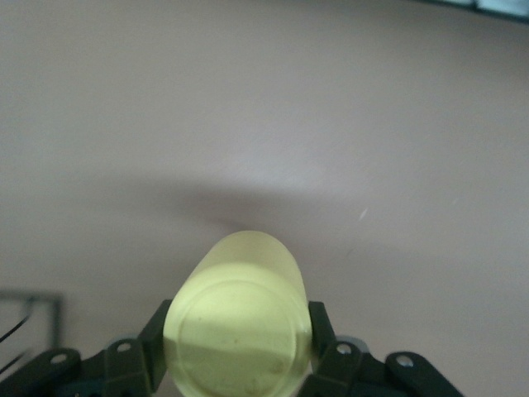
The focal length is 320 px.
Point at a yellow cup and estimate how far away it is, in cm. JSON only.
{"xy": [237, 332], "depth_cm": 12.3}
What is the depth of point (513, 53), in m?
0.309
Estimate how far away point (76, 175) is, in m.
0.301
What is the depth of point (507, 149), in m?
0.315
